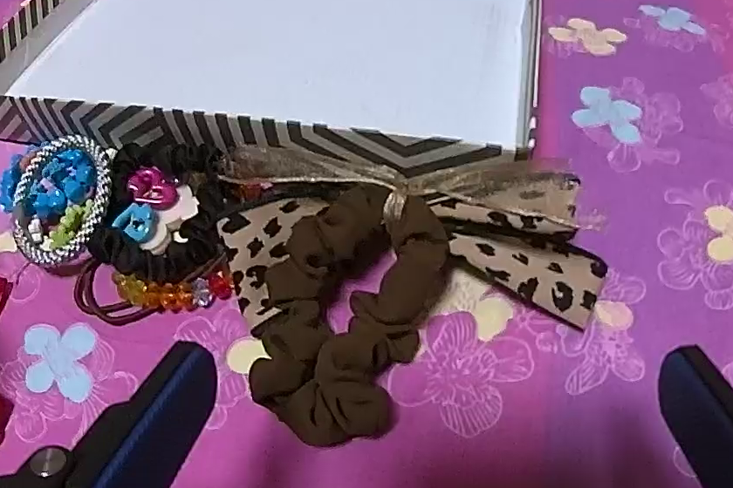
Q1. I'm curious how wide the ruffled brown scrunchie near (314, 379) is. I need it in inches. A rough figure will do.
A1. 2

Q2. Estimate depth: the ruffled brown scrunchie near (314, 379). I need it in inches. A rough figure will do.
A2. 6

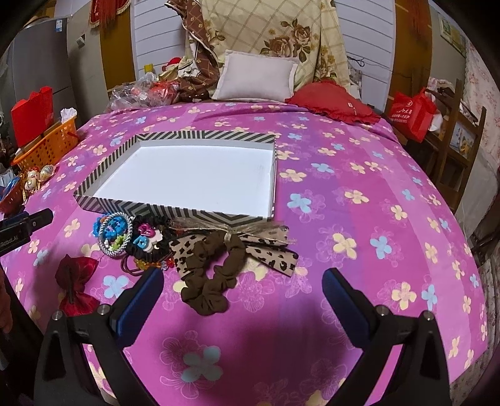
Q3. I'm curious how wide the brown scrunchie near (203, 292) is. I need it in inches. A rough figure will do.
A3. 2

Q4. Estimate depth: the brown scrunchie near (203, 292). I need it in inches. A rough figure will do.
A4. 6

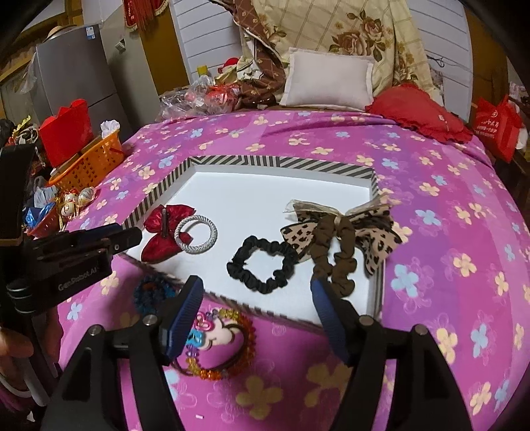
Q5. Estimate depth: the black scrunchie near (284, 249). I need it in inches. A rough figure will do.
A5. 8

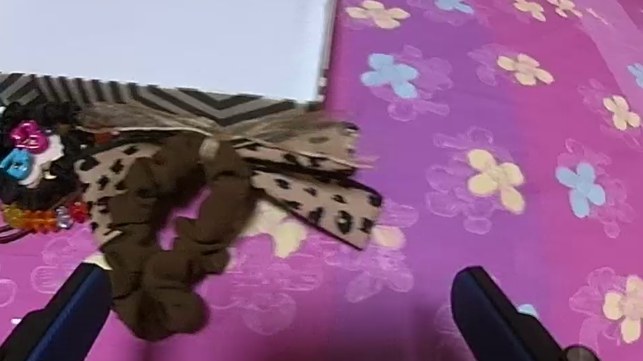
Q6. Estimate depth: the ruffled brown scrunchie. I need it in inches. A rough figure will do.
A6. 6

